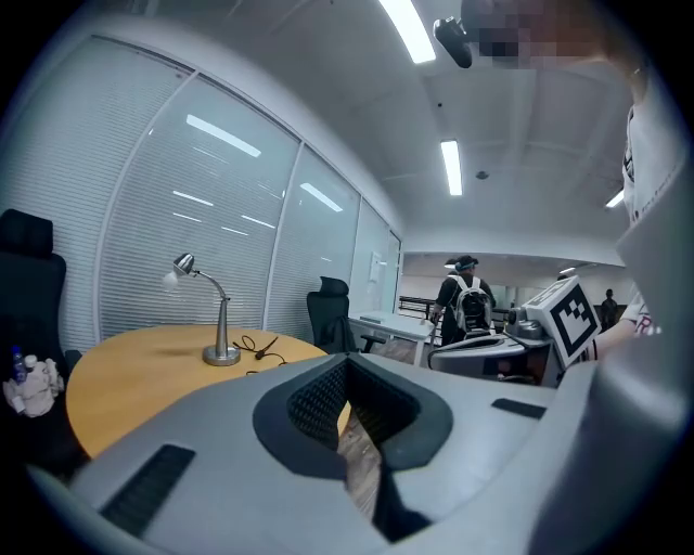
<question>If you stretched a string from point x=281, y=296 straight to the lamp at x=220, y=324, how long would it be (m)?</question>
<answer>0.77 metres</answer>
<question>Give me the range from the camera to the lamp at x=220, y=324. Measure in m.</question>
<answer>0.51 metres</answer>
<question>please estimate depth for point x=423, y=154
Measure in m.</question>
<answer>2.24 metres</answer>
